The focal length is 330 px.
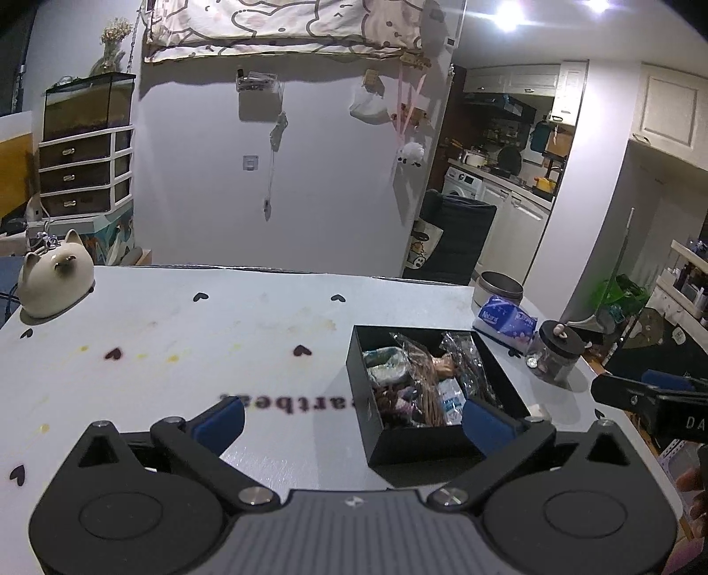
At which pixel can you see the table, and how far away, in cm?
[177,336], 46.1 cm

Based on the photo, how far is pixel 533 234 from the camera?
193.2 cm

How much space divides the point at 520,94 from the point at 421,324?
262.2 centimetres

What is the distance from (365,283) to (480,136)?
3286 mm

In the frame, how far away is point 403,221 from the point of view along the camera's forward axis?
1306 mm

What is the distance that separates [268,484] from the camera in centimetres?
30.7

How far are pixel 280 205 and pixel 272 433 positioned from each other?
1014 millimetres

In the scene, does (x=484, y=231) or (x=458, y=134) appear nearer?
(x=484, y=231)

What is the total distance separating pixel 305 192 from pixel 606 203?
155.8 centimetres

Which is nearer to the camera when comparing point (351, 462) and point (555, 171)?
point (351, 462)

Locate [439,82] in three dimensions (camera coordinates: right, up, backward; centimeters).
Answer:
(32.1, 90.0, -96.3)

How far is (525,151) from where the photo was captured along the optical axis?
2.460 m

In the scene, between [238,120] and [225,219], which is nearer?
[238,120]

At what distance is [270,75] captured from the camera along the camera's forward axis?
852mm

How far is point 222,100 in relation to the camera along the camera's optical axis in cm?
89.3

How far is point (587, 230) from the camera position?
146.0 centimetres

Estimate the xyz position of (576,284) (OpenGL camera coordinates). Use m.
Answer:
(1.277, 0.224, -1.569)

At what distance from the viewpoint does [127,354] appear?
1.322 ft

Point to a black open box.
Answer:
(401, 447)
